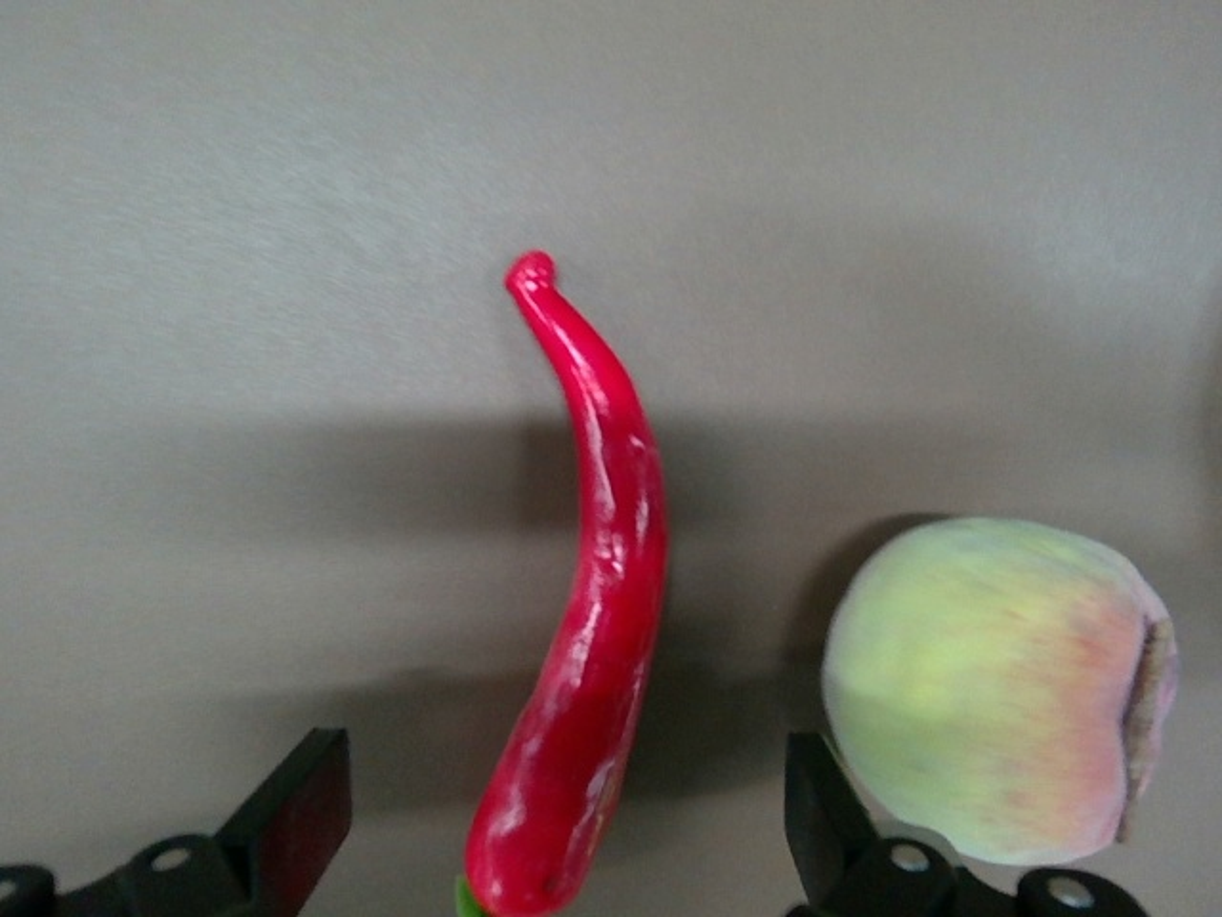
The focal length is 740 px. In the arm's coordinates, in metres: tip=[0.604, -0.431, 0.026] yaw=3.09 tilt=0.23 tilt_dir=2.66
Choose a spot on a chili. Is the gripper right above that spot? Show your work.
Chili: pixel (548, 801)
Spot straight below the gripper: (569, 744)
Gap right in the image: about -0.005 m
Gap up in the image: about -0.012 m
Image right, in the arm's axes = (cos(yaw), sin(yaw)) = (cos(3.09), sin(3.09)) = (-0.999, 0.052)
Image up, in the arm's axes = (-sin(yaw), cos(yaw)) = (-0.052, -0.999)
Move = gap right * image right + gap up * image up = -0.005 * (-0.999, 0.052) + (-0.012) * (-0.052, -0.999) = (0.006, 0.012) m
Goal = tip + move = (0.604, -0.431) + (0.006, 0.012) = (0.610, -0.419) m
Length of the move = sqrt(0.006^2 + 0.012^2) = 0.013 m
Lined up (within 0.02 m)? 0.013 < 0.02, so yes
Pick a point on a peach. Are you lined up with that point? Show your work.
Peach: pixel (999, 663)
Spot straight below the gripper: (569, 744)
Gap right in the image: about 0.086 m
Gap up in the image: about 0.021 m
Image right, in the arm's axes = (cos(yaw), sin(yaw)) = (cos(3.09), sin(3.09)) = (-0.999, 0.052)
Image up, in the arm's axes = (-sin(yaw), cos(yaw)) = (-0.052, -0.999)
Move = gap right * image right + gap up * image up = 0.086 * (-0.999, 0.052) + 0.021 * (-0.052, -0.999) = (-0.087, -0.017) m
Goal = tip + move = (0.604, -0.431) + (-0.087, -0.017) = (0.517, -0.448) m
Length of the move = sqrt((-0.087)^2 + (-0.017)^2) = 0.089 m
Lined up (within 0.02 m)? 0.089 >= 0.02, so no
